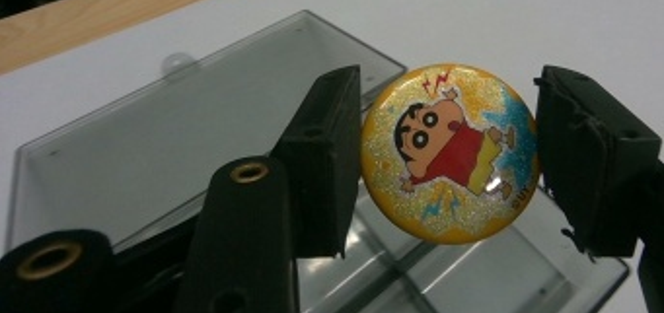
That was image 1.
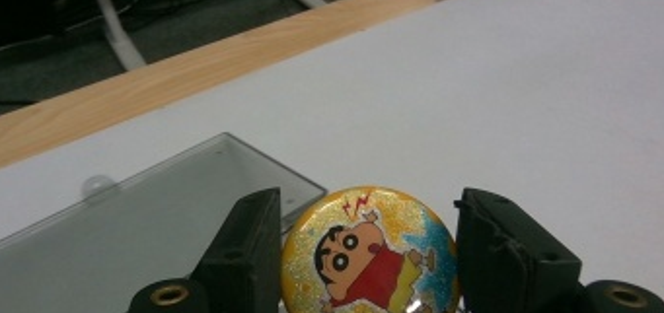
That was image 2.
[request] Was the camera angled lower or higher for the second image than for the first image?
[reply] Higher
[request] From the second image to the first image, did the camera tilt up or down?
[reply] Down
